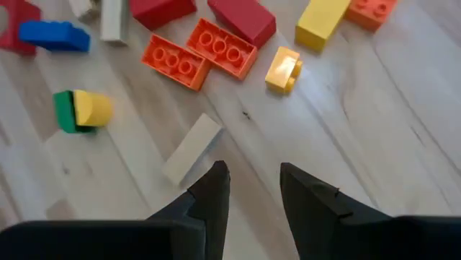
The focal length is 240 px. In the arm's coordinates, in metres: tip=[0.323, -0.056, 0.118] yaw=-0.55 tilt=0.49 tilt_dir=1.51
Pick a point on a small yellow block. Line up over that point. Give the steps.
Small yellow block: pixel (284, 71)
Spot straight below the gripper: (276, 159)
Error right in the image ≈ 0.010 m
Error up in the image ≈ 0.075 m
Image right, in the arm's axes = (cos(yaw), sin(yaw)) = (cos(-0.55), sin(-0.55)) = (0.853, -0.523)
Image up, in the arm's axes = (-sin(yaw), cos(yaw)) = (0.523, 0.853)
Move = error right · image right + error up · image up = 0.010 · (0.853, -0.523) + 0.075 · (0.523, 0.853) = (0.048, 0.059) m
Goal = tip + move = (0.323, -0.056) + (0.048, 0.059) = (0.371, 0.003) m
Length of the move = √(0.048² + 0.059²) = 0.076 m
Already lined up (within 0.02 m)? 0.076 ≥ 0.02, so no
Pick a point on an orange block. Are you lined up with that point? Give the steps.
Orange block: pixel (212, 42)
Spot straight below the gripper: (276, 159)
Error right in the image ≈ -0.058 m
Error up in the image ≈ 0.111 m
Image right, in the arm's axes = (cos(yaw), sin(yaw)) = (cos(-0.55), sin(-0.55)) = (0.853, -0.523)
Image up, in the arm's axes = (-sin(yaw), cos(yaw)) = (0.523, 0.853)
Move = error right · image right + error up · image up = -0.058 · (0.853, -0.523) + 0.111 · (0.523, 0.853) = (0.009, 0.125) m
Goal = tip + move = (0.323, -0.056) + (0.009, 0.125) = (0.332, 0.069) m
Length of the move = √(0.009² + 0.125²) = 0.125 m
Lined up (within 0.02 m)? 0.125 ≥ 0.02, so no
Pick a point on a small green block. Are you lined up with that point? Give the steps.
Small green block: pixel (63, 97)
Spot straight below the gripper: (276, 159)
Error right in the image ≈ -0.222 m
Error up in the image ≈ 0.064 m
Image right, in the arm's axes = (cos(yaw), sin(yaw)) = (cos(-0.55), sin(-0.55)) = (0.853, -0.523)
Image up, in the arm's axes = (-sin(yaw), cos(yaw)) = (0.523, 0.853)
Move = error right · image right + error up · image up = -0.222 · (0.853, -0.523) + 0.064 · (0.523, 0.853) = (-0.156, 0.171) m
Goal = tip + move = (0.323, -0.056) + (-0.156, 0.171) = (0.167, 0.115) m
Length of the move = √((-0.156)² + 0.171²) = 0.231 m
Lined up (within 0.02 m)? 0.231 ≥ 0.02, so no
